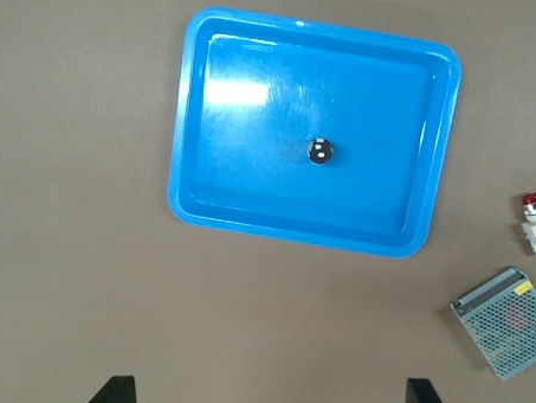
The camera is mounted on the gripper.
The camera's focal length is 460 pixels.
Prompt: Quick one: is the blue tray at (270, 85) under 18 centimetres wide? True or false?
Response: false

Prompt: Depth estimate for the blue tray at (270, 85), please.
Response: approximately 58.0 centimetres

